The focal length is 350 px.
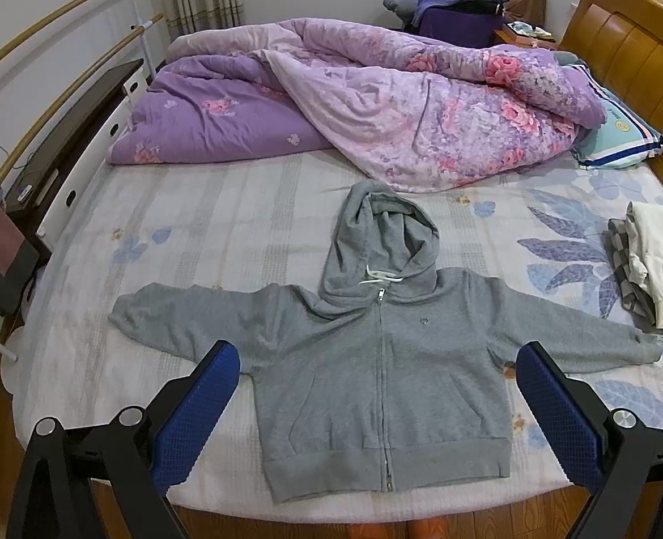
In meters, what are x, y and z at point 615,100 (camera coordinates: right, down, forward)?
(1.108, -0.667, 0.914)

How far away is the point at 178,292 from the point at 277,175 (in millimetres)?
408

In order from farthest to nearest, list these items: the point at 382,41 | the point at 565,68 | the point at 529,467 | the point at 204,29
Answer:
the point at 204,29 > the point at 382,41 > the point at 565,68 > the point at 529,467

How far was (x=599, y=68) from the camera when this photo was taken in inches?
39.20

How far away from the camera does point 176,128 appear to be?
37.72 inches

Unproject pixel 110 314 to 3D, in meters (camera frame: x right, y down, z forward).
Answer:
(-0.529, 0.112, 0.703)

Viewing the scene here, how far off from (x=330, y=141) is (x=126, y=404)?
81.7cm

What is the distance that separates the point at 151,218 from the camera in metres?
0.861

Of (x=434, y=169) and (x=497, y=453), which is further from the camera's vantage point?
(x=434, y=169)

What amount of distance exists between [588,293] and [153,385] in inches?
37.85

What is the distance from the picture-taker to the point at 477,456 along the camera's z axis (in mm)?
494

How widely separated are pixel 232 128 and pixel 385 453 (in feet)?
3.005

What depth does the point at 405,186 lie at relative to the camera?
2.782 feet

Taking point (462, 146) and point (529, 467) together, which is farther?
point (462, 146)

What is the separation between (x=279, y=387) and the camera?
60.2cm

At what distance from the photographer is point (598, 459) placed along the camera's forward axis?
5.8 centimetres

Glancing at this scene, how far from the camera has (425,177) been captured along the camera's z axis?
0.826 metres
